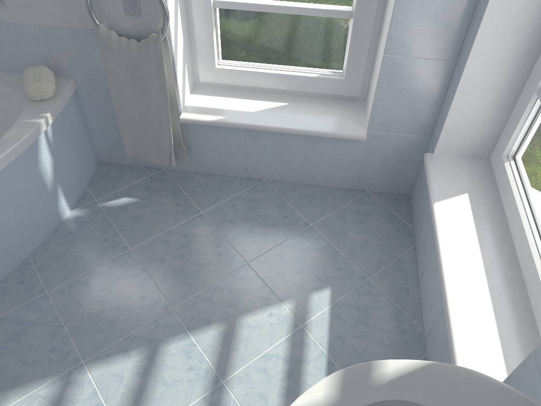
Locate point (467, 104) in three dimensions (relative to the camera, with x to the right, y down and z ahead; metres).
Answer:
(0.68, -0.34, 1.62)

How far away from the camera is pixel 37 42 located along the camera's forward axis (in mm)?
1784

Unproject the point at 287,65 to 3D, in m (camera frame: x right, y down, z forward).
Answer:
(0.07, -0.57, 1.94)

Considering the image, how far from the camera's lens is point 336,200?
2075mm

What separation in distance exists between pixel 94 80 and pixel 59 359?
1.06 m

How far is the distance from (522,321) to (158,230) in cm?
134

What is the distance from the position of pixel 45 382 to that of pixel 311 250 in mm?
1038

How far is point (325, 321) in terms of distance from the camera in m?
1.67

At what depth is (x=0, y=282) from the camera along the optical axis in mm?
1748

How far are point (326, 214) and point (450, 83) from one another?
2.34 ft

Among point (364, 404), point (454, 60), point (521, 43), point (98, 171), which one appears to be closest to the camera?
point (364, 404)

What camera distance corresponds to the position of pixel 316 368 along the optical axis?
1549 millimetres

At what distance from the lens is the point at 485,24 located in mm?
1414

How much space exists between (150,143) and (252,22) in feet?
2.13

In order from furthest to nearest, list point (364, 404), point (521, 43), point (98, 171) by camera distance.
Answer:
point (98, 171)
point (521, 43)
point (364, 404)

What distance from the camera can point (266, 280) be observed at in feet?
5.83

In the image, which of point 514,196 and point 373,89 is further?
point 373,89

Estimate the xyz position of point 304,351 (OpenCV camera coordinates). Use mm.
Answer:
(115, 504, 1588)

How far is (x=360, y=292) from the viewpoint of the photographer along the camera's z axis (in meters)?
1.75

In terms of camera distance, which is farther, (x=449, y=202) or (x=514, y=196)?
(x=449, y=202)

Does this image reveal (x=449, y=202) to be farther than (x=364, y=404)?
Yes

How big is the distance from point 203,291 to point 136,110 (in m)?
0.77

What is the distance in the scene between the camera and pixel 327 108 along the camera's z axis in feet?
6.49
